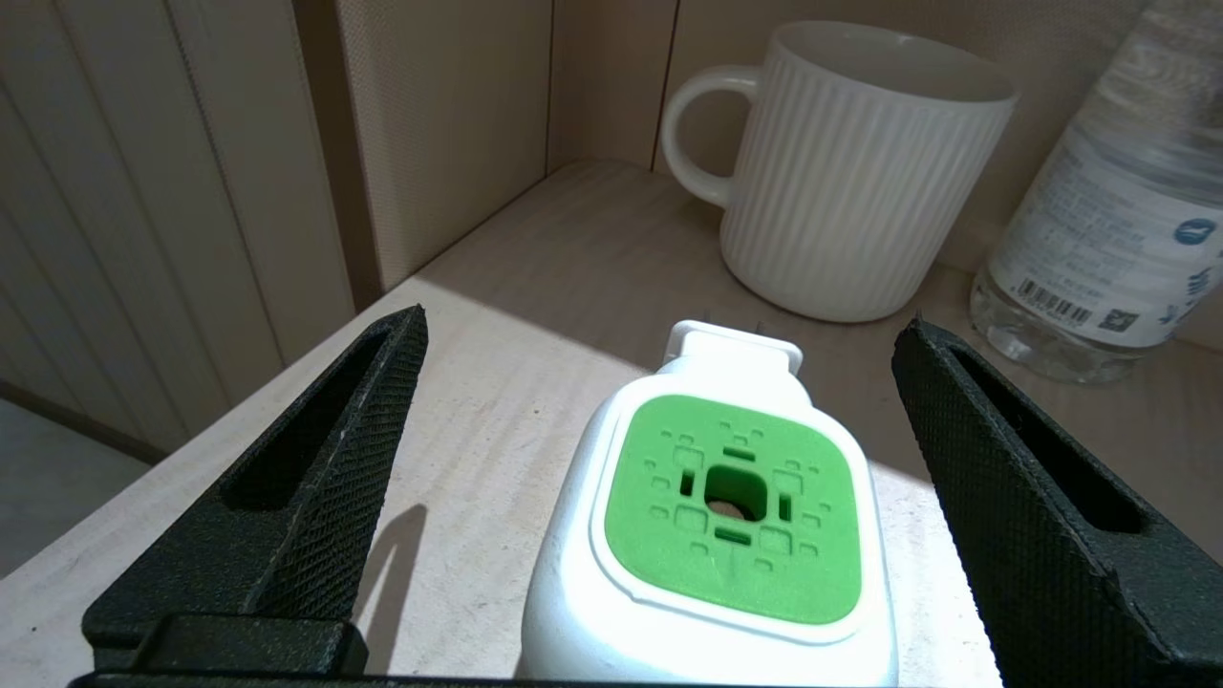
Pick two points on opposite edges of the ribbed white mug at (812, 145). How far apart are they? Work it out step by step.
Real span ≈ 11.4 cm
Endpoints: (690, 78), (953, 222)
Span in the image = √((953 − 690)² + (222 − 78)²) = 300 px
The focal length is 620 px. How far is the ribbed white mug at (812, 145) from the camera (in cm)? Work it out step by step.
Depth = focal length × real span ÷ span in the image = 620 × 11.4 ÷ 300 = 23.6 cm
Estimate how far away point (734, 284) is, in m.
0.268
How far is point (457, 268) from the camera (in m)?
0.251
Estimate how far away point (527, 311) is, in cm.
23.8
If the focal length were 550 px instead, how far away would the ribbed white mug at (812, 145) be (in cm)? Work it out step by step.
Depth = focal length × real span ÷ span in the image = 550 × 11.4 ÷ 300 = 20.9 cm
